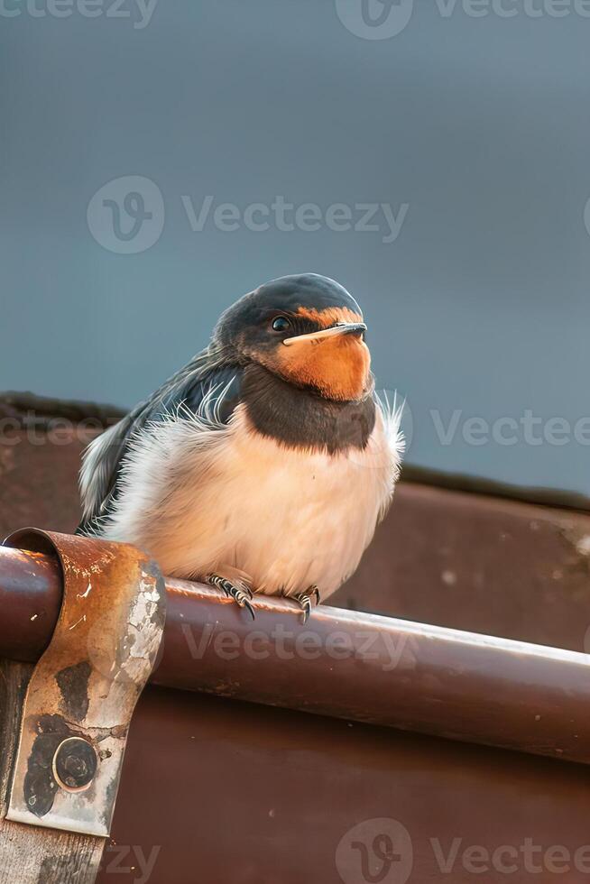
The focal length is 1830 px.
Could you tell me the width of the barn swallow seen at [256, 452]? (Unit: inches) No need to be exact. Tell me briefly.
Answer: About 3 inches across.
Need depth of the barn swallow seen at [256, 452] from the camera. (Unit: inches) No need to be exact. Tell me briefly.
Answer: Roughly 16 inches from the viewpoint.
